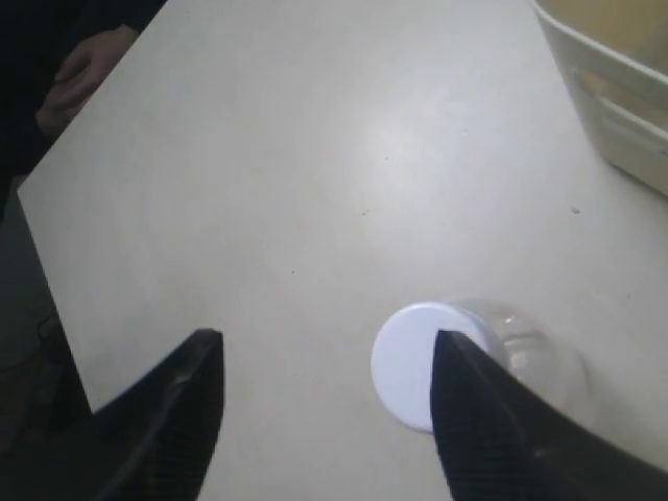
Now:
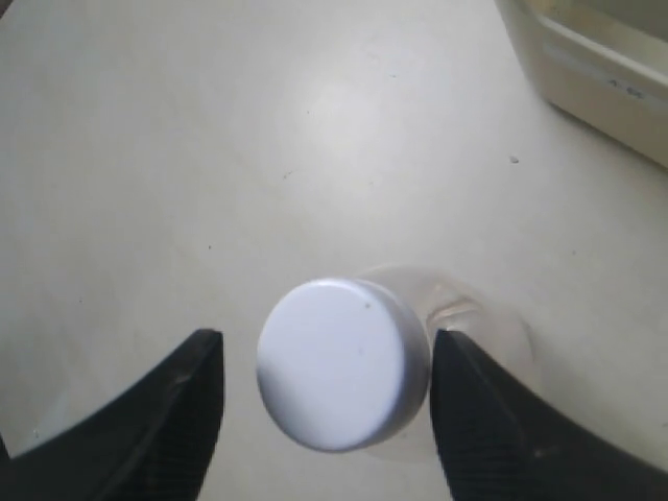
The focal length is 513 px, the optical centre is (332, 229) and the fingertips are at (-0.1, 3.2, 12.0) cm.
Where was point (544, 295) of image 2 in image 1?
[599, 333]
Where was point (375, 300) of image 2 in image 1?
[469, 321]
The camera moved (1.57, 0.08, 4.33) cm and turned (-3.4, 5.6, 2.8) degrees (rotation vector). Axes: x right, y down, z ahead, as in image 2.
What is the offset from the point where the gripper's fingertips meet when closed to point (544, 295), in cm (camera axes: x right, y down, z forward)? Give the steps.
Match in image 1: (599, 333)
Lens distortion: small
With the camera's turn undone = (599, 333) rotated by (3.4, -5.6, -2.8) degrees = (540, 287)
Parallax in y = 287 - 295 = -8 px, too small to triangulate
Depth by eye ≈ 24.0 cm
Right of the camera = (x - centre x) × depth / focal length = (544 - 332) × 24.0 / 513 = 9.9 cm
Down from the camera = (y - centre y) × depth / focal length = (295 - 229) × 24.0 / 513 = 3.1 cm
From the fingertips = (right, down, depth) - fingertips = (9.9, 3.1, 24.0) - (-0.1, 3.2, 12.0) = (10.0, -0.1, 12.0) cm
If I closed now, would that point be between the fingertips? no
